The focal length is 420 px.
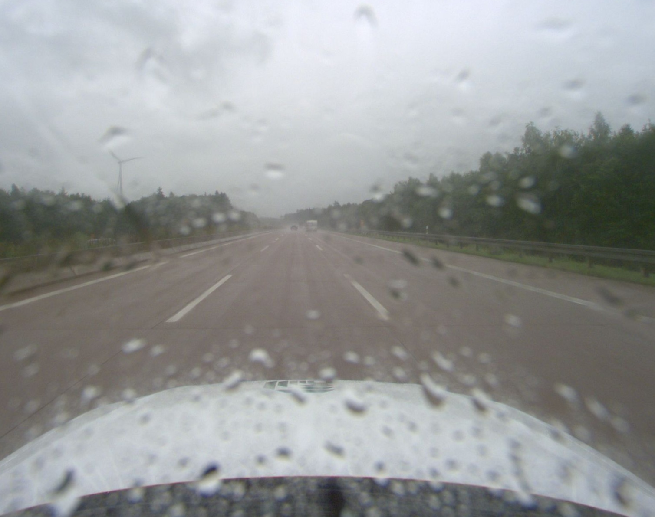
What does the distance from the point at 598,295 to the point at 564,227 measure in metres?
36.8

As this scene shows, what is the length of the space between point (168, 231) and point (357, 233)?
39873mm

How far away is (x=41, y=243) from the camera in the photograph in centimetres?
1213

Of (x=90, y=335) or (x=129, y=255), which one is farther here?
(x=129, y=255)

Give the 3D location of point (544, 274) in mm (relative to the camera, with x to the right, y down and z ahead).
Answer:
(5916, 385, 12324)

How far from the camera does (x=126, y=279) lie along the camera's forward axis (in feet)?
38.6

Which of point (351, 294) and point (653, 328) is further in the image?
point (351, 294)

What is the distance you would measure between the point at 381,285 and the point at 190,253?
14.7m

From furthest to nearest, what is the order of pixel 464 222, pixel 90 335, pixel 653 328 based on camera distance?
1. pixel 464 222
2. pixel 653 328
3. pixel 90 335

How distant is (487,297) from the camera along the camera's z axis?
28.6 ft

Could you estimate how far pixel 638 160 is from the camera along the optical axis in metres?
35.3

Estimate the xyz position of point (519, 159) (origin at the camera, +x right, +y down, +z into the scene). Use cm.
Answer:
(2329, -1215, 5330)

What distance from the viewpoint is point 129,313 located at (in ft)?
23.3

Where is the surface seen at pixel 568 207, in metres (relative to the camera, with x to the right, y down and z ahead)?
(21.76, -4.83, 40.42)

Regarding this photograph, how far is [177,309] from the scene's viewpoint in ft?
24.3

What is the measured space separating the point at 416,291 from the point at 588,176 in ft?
114

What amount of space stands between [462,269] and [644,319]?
6.68m

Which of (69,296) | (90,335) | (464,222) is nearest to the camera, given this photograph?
(90,335)

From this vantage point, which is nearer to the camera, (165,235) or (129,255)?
(129,255)

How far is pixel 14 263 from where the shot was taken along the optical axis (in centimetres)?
962

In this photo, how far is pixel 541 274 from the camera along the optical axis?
1227 cm

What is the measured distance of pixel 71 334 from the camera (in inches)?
230

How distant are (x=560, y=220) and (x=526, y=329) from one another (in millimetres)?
41262
